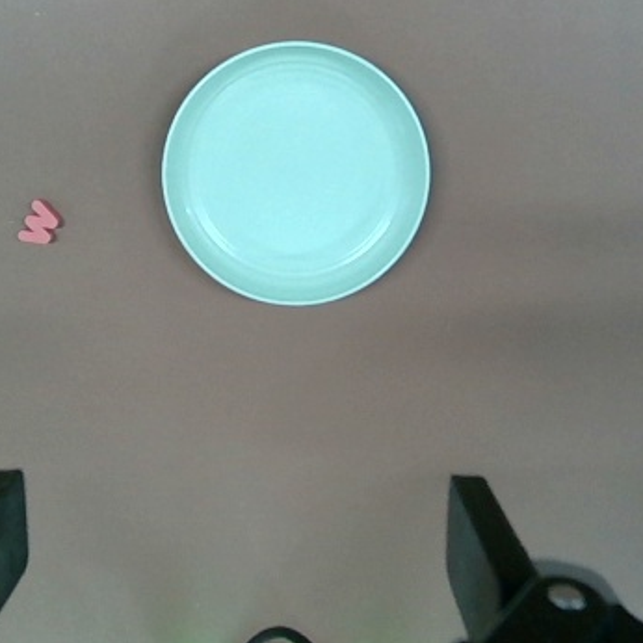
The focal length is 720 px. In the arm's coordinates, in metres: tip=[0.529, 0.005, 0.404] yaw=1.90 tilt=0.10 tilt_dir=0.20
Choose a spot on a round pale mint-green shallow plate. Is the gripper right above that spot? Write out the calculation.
Round pale mint-green shallow plate: pixel (296, 160)
Spot straight below the gripper: (277, 194)
Gap right in the image ≈ 0.014 m
Gap up in the image ≈ 0.026 m
Image right, in the arm's axes = (cos(yaw), sin(yaw)) = (cos(1.90), sin(1.90)) = (-0.323, 0.946)
Image up, in the arm's axes = (-sin(yaw), cos(yaw)) = (-0.946, -0.323)
Move = gap right × image right + gap up × image up = 0.014 × (-0.323, 0.946) + 0.026 × (-0.946, -0.323) = (-0.029, 0.005) m
Target = tip + move = (0.529, 0.005) + (-0.029, 0.005) = (0.500, 0.010) m
Length of the move = √((-0.029)² + 0.005²) = 0.029 m
Lined up (within 0.02 m)? 0.029 ≥ 0.02, so no
